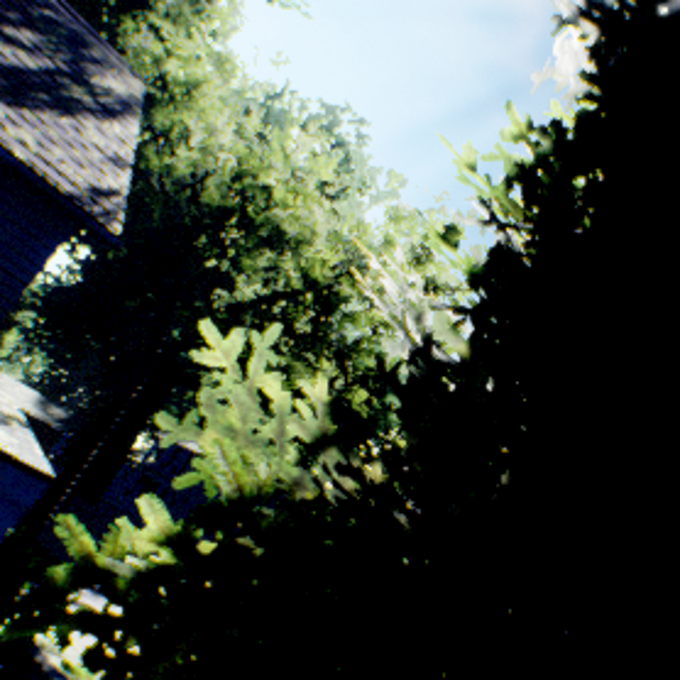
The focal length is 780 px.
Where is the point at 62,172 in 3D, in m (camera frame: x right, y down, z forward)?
(-4.10, -2.54, 13.72)

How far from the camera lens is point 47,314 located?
2353 inches

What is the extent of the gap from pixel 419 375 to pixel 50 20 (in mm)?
14050

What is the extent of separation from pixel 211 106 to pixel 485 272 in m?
17.9

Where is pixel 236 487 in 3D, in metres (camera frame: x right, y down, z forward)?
(-0.53, 0.86, 4.60)

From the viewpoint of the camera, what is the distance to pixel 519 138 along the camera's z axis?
7.94m

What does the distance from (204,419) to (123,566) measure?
5153 cm

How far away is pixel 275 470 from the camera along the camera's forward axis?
696cm

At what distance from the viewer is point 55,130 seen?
1442 cm

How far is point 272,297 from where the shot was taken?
23.7m

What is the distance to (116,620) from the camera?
19.6 feet

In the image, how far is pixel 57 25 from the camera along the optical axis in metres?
17.3

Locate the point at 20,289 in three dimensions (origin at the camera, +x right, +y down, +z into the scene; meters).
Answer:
(-4.64, -0.68, 13.42)

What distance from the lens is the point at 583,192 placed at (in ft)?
23.0

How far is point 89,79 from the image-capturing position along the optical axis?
55.5 ft
